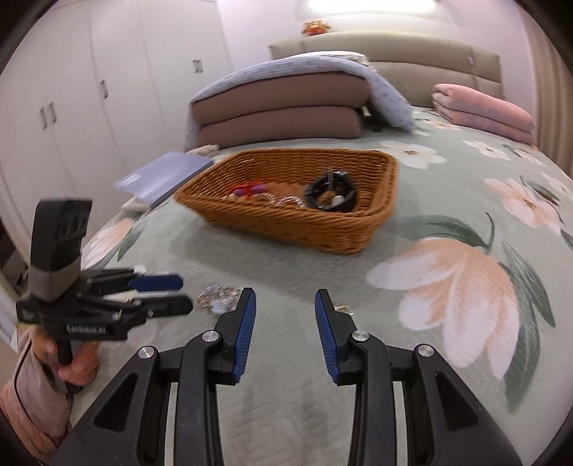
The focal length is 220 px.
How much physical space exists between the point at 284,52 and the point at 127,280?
187.2cm

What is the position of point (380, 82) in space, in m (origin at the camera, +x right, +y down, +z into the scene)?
(0.283, -0.468, 0.489)

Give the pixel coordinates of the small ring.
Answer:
(341, 308)

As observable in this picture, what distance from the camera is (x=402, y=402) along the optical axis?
10.5cm

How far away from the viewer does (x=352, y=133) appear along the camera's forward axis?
0.584 meters

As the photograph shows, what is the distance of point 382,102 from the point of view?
1.741 ft

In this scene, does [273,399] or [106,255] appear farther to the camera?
[106,255]

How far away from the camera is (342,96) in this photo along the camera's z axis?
0.546 metres

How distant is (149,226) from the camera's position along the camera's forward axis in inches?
14.65

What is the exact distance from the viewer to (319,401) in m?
0.121

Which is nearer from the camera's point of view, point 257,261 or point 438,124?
point 257,261

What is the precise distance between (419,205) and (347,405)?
0.891 ft

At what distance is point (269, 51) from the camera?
52.63 inches

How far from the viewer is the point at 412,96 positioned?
112.8cm

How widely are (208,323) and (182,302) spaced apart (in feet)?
0.120

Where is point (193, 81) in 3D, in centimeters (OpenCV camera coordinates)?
(-73.5, -125.3, 131.1)

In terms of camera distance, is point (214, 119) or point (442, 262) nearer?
point (442, 262)

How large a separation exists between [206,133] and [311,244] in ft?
2.388
